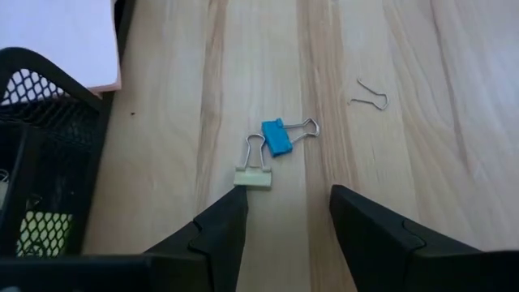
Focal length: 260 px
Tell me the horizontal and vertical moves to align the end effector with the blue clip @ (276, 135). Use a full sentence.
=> Before approaching the blue clip @ (276, 135), the arm must first move 0.004m to the left and 0.022m up.
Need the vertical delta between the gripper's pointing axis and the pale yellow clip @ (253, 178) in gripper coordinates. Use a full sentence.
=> In the wrist view, the vertical jog that puts the tool tip in line with the pale yellow clip @ (253, 178) is 0.006m up.
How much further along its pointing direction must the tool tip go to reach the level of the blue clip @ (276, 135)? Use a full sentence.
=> Measured along the approach axis, the fingertips are short of the blue clip @ (276, 135) by 0.014m.
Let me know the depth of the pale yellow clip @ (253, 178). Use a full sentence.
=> From the viewpoint of this photo, the pale yellow clip @ (253, 178) is 0.111m away.
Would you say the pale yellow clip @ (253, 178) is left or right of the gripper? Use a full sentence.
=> For alignment with the pale yellow clip @ (253, 178), the direction of travel is left.
